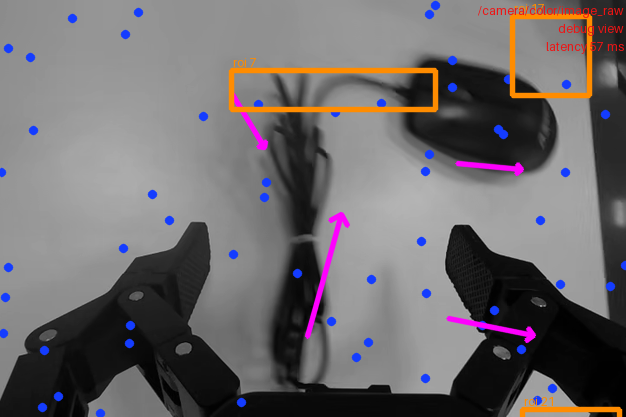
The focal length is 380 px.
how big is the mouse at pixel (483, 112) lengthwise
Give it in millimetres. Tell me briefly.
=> The estimate for the length of the mouse at pixel (483, 112) is 108 mm.
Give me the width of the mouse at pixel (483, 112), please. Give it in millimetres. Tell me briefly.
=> Side to side, the width of the mouse at pixel (483, 112) is about 62 mm.
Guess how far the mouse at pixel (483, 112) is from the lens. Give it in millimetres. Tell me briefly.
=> Measured from the camera, the mouse at pixel (483, 112) is 238 mm away.
